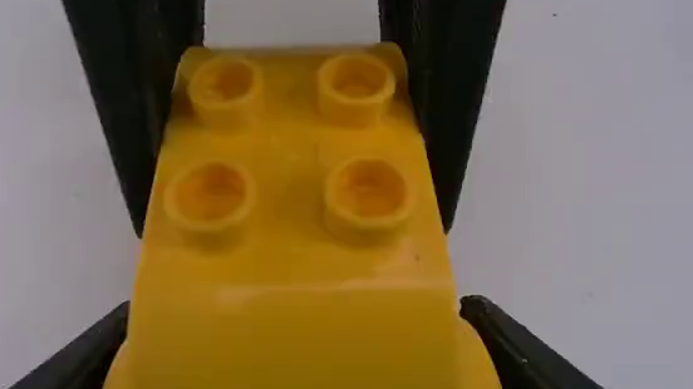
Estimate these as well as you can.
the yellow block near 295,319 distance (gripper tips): 4.9 cm
